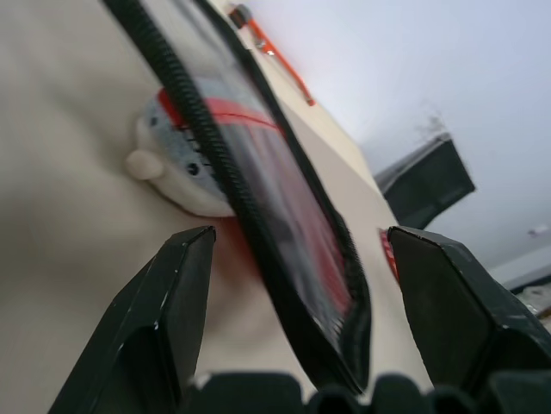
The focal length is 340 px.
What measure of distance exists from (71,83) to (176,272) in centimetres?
14.9

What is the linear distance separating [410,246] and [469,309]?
0.029 metres

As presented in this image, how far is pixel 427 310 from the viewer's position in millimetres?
80

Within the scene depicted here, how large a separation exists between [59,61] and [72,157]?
5.8cm

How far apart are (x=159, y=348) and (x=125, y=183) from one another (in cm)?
12.2

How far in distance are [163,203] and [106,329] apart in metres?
0.124

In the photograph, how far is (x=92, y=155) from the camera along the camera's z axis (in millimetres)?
157

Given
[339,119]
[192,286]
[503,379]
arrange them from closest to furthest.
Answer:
[503,379], [192,286], [339,119]

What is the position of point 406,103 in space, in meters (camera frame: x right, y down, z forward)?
(0.325, -0.261, 0.830)

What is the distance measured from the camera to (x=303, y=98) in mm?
655

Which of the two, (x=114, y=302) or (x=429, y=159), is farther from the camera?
(x=429, y=159)

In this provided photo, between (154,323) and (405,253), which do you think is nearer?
(154,323)

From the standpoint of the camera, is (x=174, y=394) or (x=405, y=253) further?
(x=405, y=253)

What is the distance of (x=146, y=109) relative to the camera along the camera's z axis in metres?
0.158

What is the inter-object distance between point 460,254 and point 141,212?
0.138 m

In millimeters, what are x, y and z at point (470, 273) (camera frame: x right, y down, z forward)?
(40, 13, 69)

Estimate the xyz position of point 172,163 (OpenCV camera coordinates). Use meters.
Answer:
(-0.049, -0.022, 0.160)

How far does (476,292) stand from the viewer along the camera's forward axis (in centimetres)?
6.4

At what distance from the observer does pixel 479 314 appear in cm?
6.2

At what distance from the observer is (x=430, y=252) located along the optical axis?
0.264 feet

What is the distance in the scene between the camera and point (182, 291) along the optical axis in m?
0.070

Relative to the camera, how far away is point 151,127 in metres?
0.157

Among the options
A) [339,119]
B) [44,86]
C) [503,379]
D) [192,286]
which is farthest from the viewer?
[339,119]
